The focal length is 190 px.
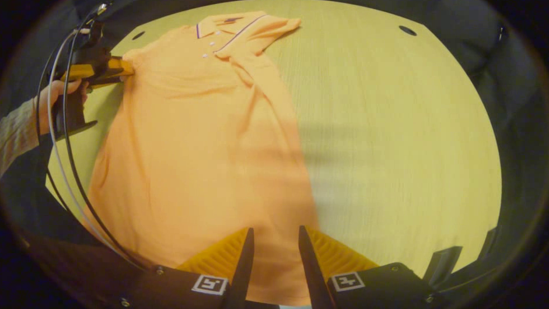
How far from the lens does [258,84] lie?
21.4cm

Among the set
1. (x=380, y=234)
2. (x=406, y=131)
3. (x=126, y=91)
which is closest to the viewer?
(x=380, y=234)

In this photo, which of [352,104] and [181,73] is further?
[181,73]

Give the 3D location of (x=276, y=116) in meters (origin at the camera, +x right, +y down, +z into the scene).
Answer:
(0.002, -0.049, 0.206)

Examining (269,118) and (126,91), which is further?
(126,91)

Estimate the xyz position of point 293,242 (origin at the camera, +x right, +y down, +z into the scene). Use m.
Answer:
(0.019, 0.096, 0.162)

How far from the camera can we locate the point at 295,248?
15.9cm

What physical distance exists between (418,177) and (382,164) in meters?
0.06

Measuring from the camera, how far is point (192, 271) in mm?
77

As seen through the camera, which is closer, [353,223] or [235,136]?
[353,223]

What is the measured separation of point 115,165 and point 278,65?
0.29m

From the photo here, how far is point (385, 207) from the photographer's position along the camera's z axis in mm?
166

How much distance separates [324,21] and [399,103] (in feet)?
0.90

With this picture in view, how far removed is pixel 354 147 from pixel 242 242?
15.4 centimetres

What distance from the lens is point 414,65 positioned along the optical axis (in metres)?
0.24

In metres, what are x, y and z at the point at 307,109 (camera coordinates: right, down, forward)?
(0.039, -0.060, 0.212)

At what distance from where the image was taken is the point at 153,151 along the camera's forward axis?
20.1 centimetres

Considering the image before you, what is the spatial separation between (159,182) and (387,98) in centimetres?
31.5

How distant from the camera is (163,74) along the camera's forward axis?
256 mm

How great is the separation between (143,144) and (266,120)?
169 mm

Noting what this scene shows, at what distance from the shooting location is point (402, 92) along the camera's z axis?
214mm

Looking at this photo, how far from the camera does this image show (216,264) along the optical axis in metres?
0.09

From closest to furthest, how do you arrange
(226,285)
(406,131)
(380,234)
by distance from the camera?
1. (226,285)
2. (380,234)
3. (406,131)
